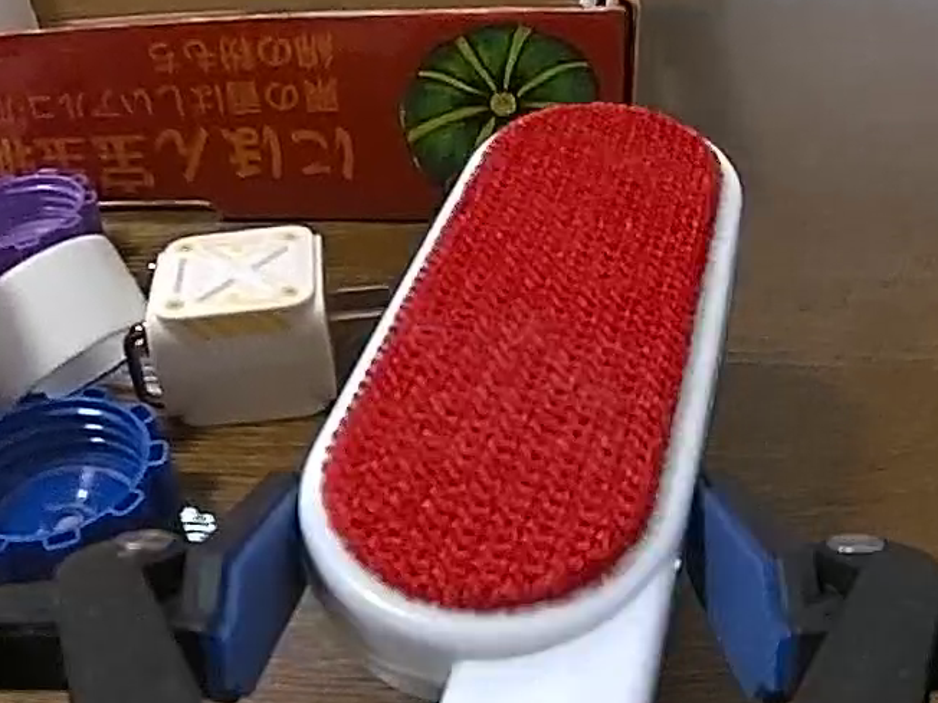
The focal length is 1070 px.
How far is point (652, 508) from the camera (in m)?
0.123
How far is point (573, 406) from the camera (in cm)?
13.6
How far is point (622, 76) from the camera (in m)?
0.307
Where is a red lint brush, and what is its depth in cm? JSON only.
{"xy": [501, 473], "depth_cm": 12.7}
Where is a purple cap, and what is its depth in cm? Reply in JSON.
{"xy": [62, 207], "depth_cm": 32.4}
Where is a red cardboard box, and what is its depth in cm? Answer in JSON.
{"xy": [294, 58], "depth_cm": 30.8}
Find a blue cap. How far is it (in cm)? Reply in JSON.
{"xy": [38, 479], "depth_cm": 22.3}
